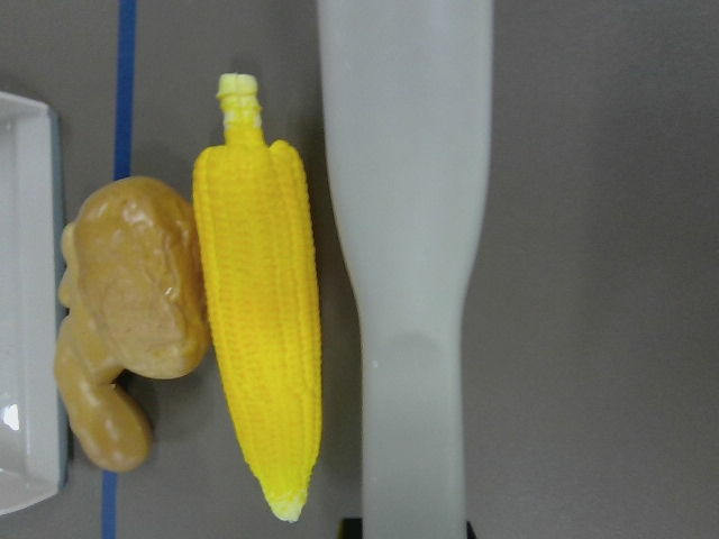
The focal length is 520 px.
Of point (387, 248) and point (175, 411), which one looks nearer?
point (387, 248)

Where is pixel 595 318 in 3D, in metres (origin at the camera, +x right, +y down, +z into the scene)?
(0.106, 0.023, 0.234)

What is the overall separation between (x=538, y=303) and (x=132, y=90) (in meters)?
0.233

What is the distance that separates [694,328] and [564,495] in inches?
3.87

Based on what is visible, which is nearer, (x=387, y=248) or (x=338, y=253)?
(x=387, y=248)

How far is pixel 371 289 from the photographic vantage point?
150mm

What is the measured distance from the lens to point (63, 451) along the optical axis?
0.313 meters

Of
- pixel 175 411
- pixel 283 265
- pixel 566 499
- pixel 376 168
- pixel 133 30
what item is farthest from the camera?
pixel 175 411

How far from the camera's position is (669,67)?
21.3cm

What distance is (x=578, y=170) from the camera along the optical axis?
0.227m

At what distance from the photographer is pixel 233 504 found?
11.57 inches

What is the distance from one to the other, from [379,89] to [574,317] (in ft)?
0.495

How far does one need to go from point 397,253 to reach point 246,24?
17.2 centimetres

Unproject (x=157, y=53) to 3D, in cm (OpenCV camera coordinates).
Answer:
(-10.5, -11.1, 26.8)

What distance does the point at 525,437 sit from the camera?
0.817 ft

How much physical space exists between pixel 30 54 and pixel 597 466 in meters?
0.363

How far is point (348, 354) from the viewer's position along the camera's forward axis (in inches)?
10.41

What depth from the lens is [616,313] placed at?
23.1 cm

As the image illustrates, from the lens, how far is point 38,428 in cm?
31.3

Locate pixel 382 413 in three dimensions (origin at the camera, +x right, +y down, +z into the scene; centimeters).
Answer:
(0.6, 4.2, 14.9)

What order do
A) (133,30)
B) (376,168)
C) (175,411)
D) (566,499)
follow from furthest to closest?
(175,411) → (133,30) → (566,499) → (376,168)

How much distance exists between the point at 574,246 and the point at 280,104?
154 mm

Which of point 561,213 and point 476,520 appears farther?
point 476,520
